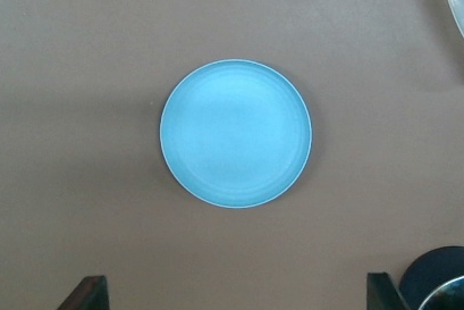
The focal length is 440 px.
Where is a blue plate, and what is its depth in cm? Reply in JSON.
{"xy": [236, 123], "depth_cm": 59.9}
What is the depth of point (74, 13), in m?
0.580
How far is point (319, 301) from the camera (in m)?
0.645
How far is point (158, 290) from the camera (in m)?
0.643
